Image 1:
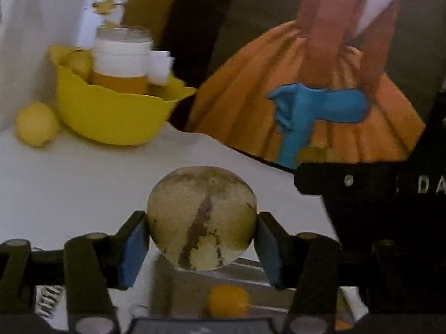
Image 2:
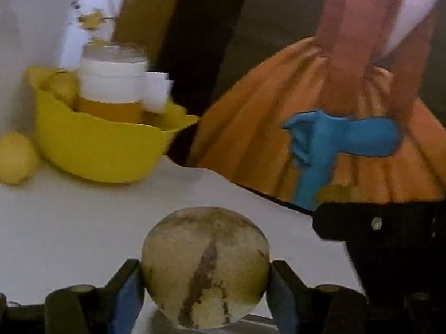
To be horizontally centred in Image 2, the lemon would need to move right.
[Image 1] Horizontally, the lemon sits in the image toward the left.
